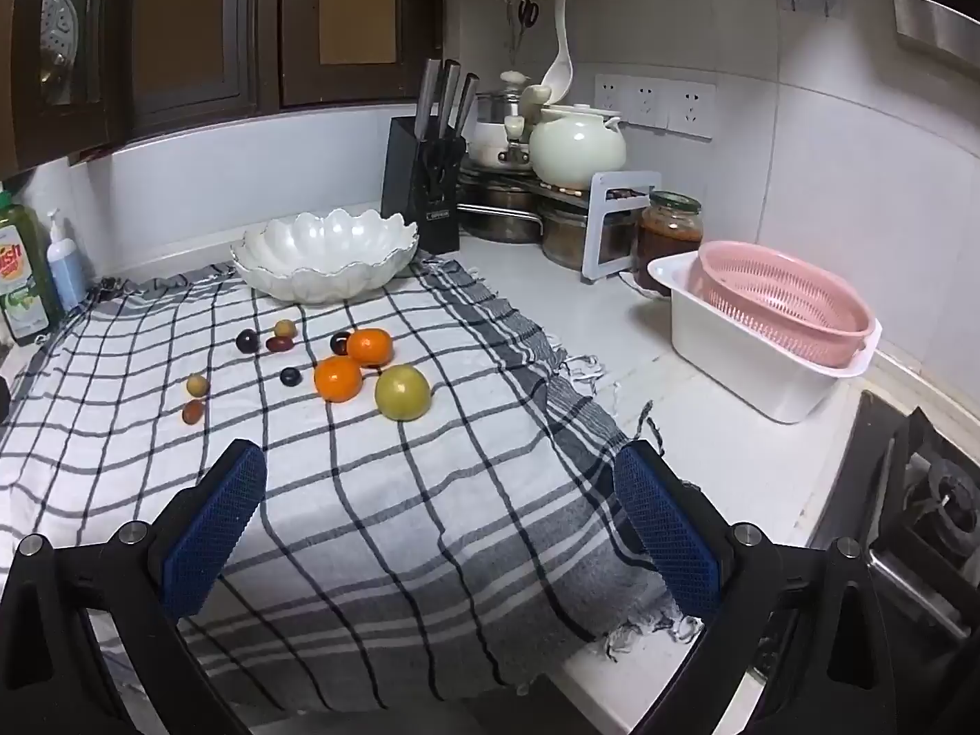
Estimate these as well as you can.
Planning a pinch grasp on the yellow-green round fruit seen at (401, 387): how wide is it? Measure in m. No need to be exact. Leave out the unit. 0.05
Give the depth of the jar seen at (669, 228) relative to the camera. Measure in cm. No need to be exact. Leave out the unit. 54
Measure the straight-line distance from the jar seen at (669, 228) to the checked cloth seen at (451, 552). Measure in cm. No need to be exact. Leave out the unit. 52
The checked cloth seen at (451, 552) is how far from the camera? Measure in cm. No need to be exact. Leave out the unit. 25
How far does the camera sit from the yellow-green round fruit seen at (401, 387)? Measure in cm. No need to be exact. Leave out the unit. 35
